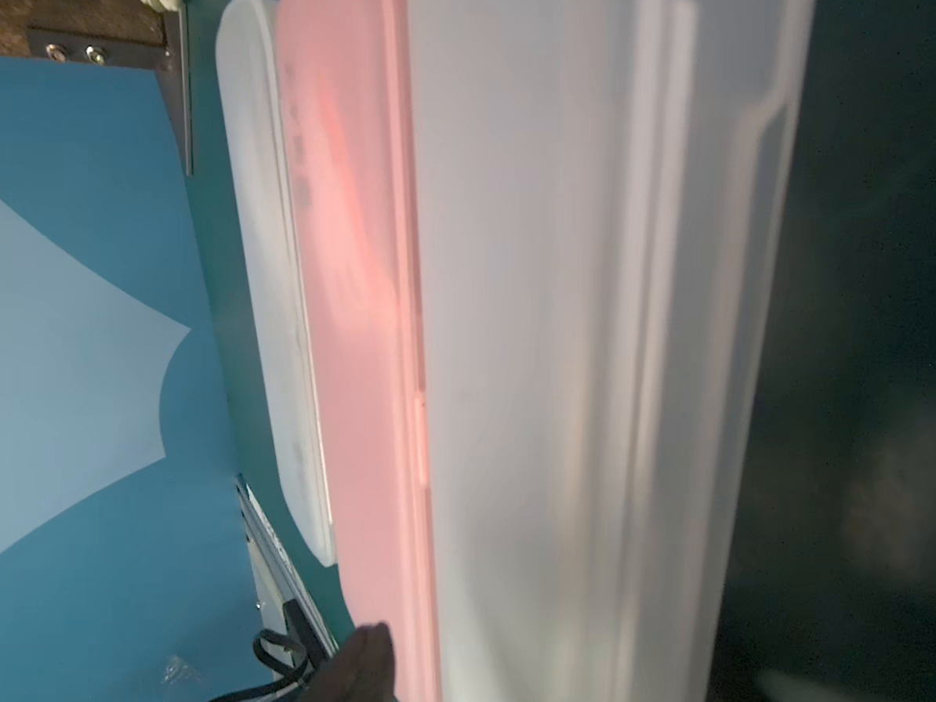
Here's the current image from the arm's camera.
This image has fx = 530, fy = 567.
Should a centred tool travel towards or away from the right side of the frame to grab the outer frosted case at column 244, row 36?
away from
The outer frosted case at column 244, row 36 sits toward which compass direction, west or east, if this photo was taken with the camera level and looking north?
west
